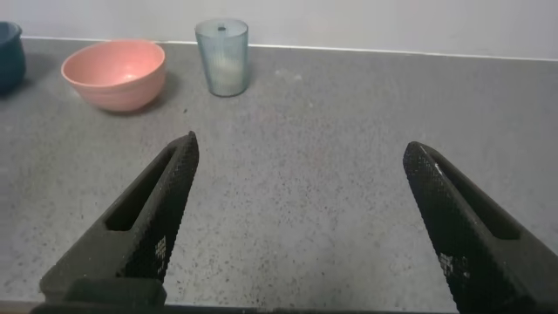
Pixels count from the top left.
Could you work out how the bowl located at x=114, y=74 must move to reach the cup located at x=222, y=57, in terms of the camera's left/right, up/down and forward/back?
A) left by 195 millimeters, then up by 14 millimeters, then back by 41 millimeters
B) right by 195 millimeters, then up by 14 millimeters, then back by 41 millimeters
B) right by 195 millimeters, then up by 14 millimeters, then back by 41 millimeters
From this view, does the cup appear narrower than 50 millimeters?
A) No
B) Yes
A) No
